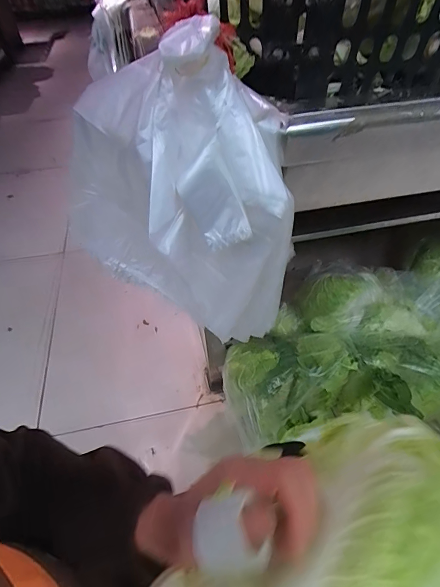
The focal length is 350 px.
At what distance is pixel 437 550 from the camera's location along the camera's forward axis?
205mm

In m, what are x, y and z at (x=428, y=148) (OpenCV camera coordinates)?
(0.247, -0.172, 0.418)

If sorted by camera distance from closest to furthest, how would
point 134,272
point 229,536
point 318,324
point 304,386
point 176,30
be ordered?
point 229,536, point 176,30, point 134,272, point 304,386, point 318,324

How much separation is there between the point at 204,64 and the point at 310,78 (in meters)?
0.12

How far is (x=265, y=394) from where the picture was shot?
78.1 cm

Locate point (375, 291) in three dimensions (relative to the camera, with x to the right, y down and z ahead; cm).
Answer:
(40.2, -0.4, 91.5)

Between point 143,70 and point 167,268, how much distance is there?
0.28 metres

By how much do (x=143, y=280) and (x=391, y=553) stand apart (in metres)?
0.52

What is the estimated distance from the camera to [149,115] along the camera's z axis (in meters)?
0.41

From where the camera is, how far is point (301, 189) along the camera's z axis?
0.43 m

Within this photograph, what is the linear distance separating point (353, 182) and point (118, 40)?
1.00m

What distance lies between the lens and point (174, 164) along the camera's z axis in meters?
0.39

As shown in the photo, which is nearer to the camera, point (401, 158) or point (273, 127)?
point (273, 127)

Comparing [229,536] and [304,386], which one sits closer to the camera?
[229,536]

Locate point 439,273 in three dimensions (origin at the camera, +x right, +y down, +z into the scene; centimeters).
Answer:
(63.7, -5.7, 102.6)

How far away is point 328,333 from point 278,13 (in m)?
0.68

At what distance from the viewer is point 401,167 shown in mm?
432

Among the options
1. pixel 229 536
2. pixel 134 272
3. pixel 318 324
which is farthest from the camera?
pixel 318 324

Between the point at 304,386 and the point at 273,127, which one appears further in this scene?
the point at 304,386

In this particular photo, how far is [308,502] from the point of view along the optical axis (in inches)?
8.77

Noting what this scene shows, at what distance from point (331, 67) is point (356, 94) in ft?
0.16

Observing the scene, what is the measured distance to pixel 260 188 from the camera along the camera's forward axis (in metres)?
0.39

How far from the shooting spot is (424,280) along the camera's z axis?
3.433 ft
